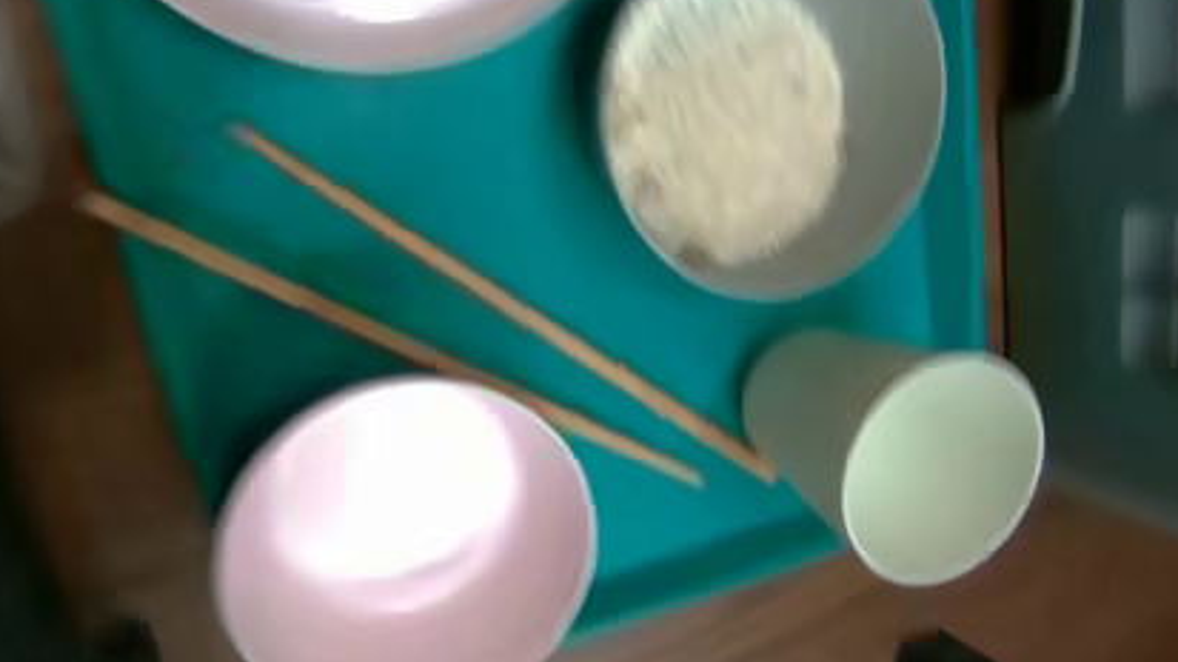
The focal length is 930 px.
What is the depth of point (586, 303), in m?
0.337
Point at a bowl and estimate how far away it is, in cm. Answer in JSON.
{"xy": [409, 523], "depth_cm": 33.5}
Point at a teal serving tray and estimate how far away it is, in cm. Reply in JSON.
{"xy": [460, 144], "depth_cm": 31.1}
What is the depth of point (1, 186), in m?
0.273
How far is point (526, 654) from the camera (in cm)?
31.4
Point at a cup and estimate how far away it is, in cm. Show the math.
Location: (899, 475)
Opposite edges: (814, 332), (1005, 536)
Size in pixels = sqrt((1005 - 814)^2 + (536 - 332)^2) = 279 px
Actual size ≈ 9.4 cm
Depth = focal length * actual size / size in pixels = 930 * 9.4 / 279 = 31.3 cm
